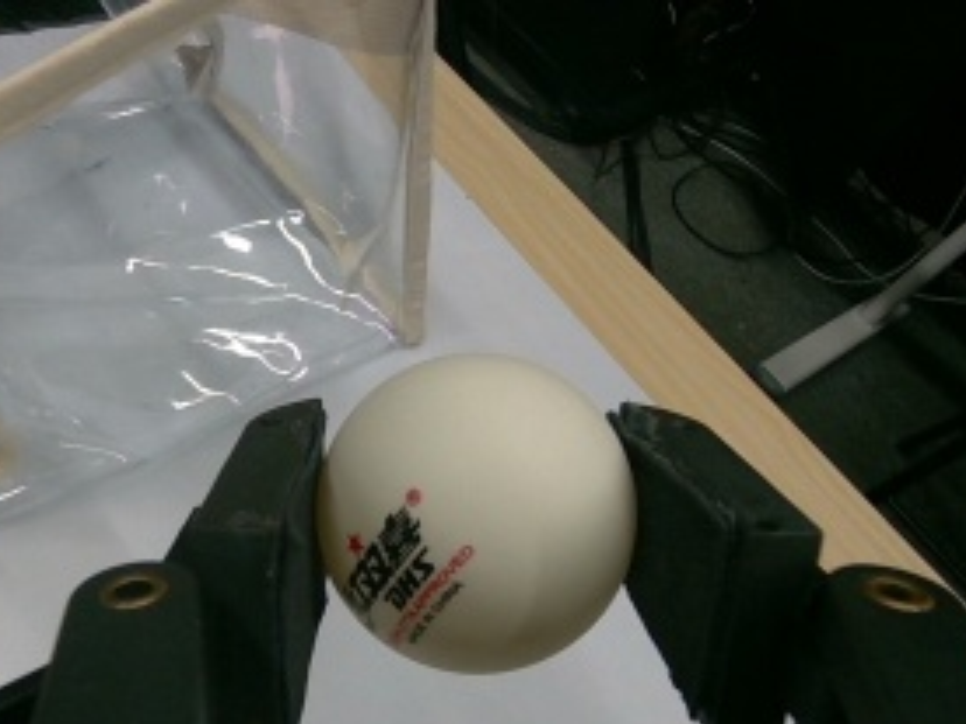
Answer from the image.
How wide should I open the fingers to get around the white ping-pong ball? Roughly 3.4 cm.
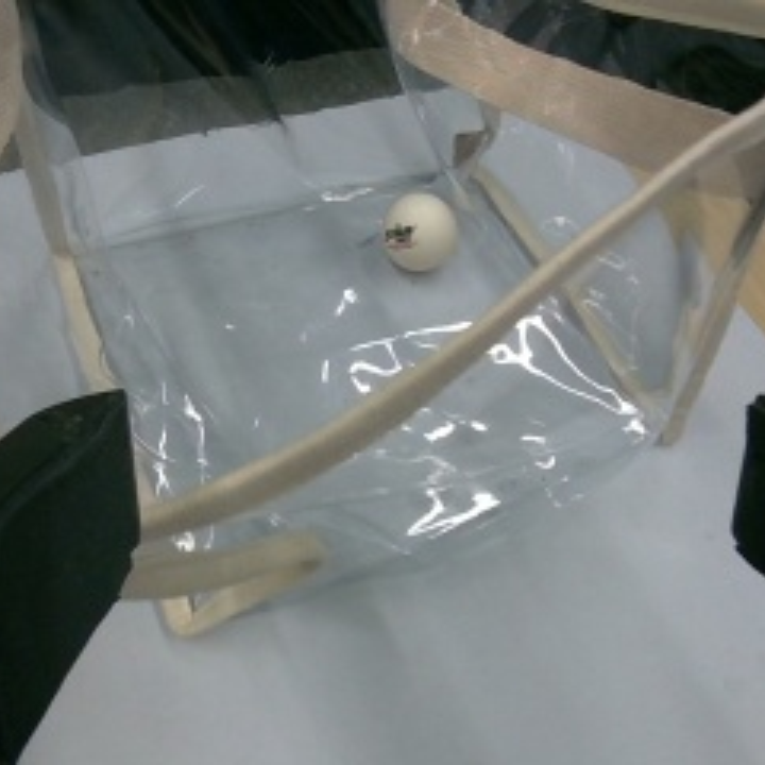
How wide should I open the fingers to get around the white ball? Roughly 4.0 cm.
